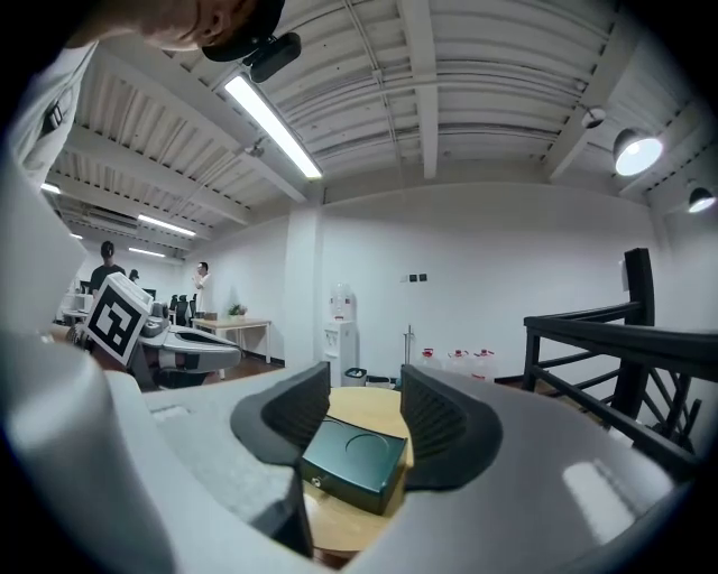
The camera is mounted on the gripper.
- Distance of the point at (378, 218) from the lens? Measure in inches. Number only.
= 73
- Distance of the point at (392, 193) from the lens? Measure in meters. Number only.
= 1.81
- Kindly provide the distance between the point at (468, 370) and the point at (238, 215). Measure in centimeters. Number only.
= 372
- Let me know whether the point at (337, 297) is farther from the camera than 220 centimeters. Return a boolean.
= False
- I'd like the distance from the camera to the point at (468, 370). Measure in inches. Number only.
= 53
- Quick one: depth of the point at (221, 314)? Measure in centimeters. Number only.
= 271
